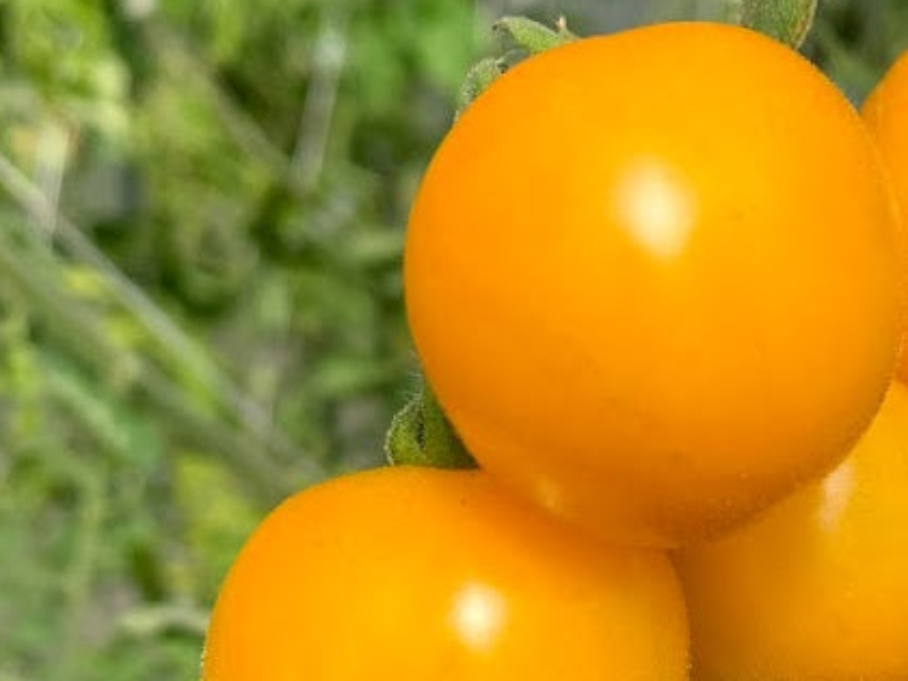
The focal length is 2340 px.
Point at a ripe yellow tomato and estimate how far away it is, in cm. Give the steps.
Position in the image: (656, 279)
Opposite edges: (621, 539), (695, 24)
Apparent size = √((695 − 621)² + (539 − 24)²) = 520 px
True size ≈ 3.3 cm
Distance = focal length × true size ÷ apparent size = 2340 × 3.3 ÷ 520 = 14.8 cm
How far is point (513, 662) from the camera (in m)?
0.157
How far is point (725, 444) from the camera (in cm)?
15.2
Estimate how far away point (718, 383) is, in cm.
15.0
